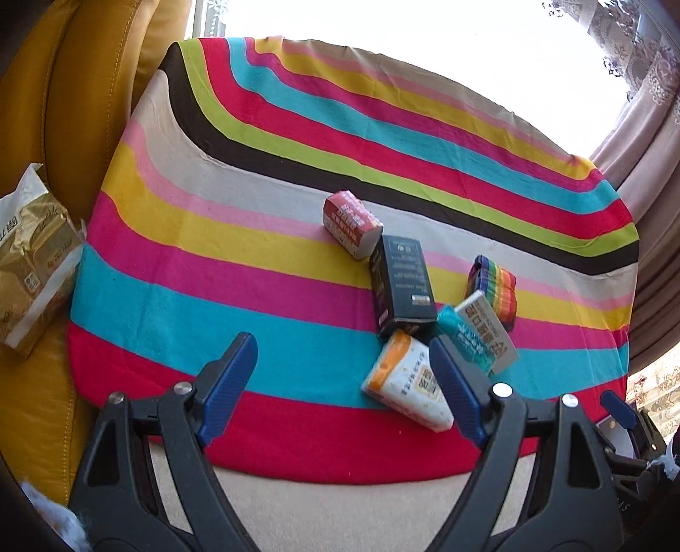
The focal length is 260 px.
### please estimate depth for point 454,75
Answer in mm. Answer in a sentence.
From the viewpoint of this photo, point 454,75 is 415 millimetres away.

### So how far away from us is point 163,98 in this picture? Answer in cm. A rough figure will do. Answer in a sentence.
Point 163,98 has a depth from the camera of 18 centimetres.

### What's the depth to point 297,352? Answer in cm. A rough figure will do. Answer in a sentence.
The camera sees point 297,352 at a depth of 19 centimetres.

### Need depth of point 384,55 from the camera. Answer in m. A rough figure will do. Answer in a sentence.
Point 384,55 lies at roughly 0.39 metres from the camera.

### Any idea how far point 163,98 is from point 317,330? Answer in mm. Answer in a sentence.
The distance of point 163,98 from point 317,330 is about 275 millimetres.

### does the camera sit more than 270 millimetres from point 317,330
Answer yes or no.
No

